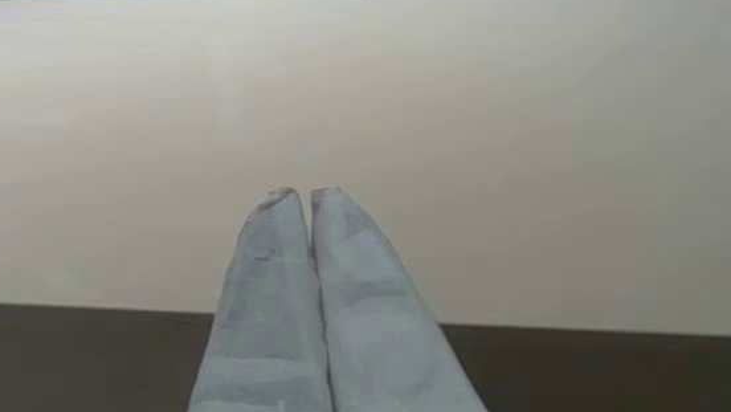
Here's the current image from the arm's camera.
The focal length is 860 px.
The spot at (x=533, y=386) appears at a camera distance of 39.7 cm.
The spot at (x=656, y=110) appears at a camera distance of 50.6 cm.
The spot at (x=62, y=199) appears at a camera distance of 40.1 cm.
